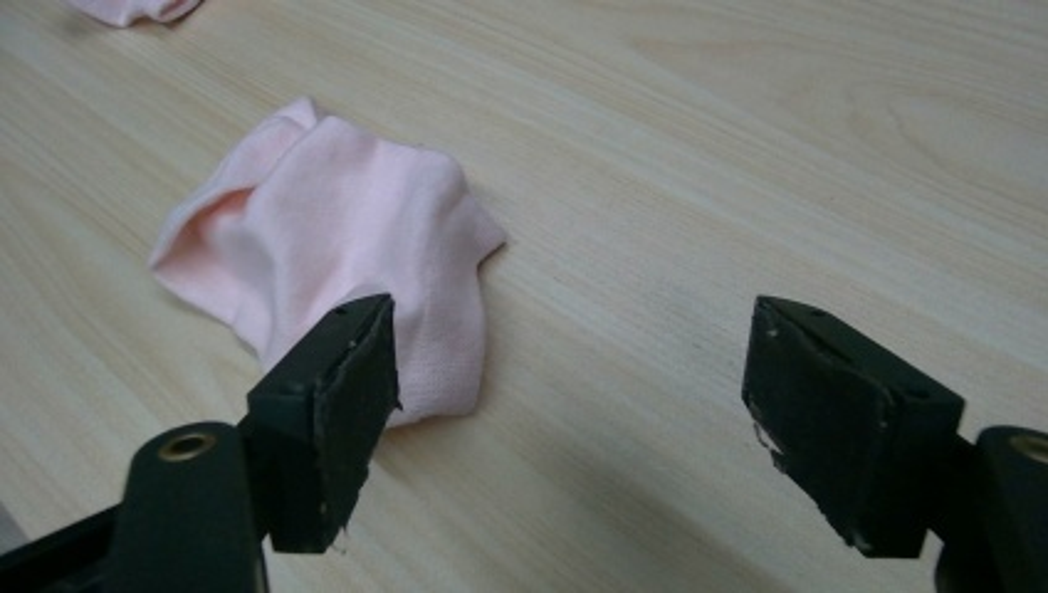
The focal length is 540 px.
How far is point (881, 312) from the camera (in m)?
0.148
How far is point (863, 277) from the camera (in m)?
0.152
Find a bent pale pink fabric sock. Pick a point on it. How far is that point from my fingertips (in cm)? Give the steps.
Where the fingertips would meet: pixel (565, 327), depth ≈ 11.2 cm
Bent pale pink fabric sock: pixel (332, 216), depth ≈ 16.0 cm
Forward = object depth - fingertip depth = 16.0 - 11.2 = 4.8 cm
Right of the fingertips ≈ -6.6 cm
Down from the fingertips ≈ -3.0 cm
Total distance = sqrt(forward^2 + right^2 + down^2) = sqrt(4.8^2 + (-6.6)^2 + (-3.0)^2) = 8.7 cm
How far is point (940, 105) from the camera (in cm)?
17.4
